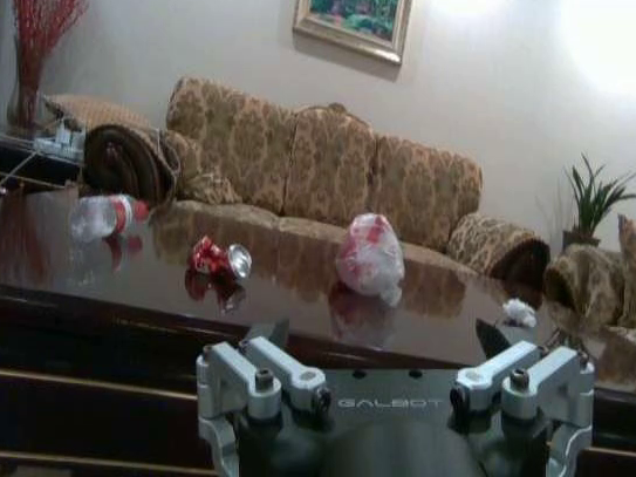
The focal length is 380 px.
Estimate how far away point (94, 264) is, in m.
0.682
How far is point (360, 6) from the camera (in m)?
2.805
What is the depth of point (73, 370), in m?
0.579
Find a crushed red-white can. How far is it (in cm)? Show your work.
Position in the image: (207, 259)
Endpoints: (191, 251), (250, 266)
Size in the image = √((250 - 191)² + (266 - 251)²) = 61 px
Real size ≈ 11.9 cm
Distance = focal length × real size / size in the image = 380 × 11.9 / 61 = 74.1 cm
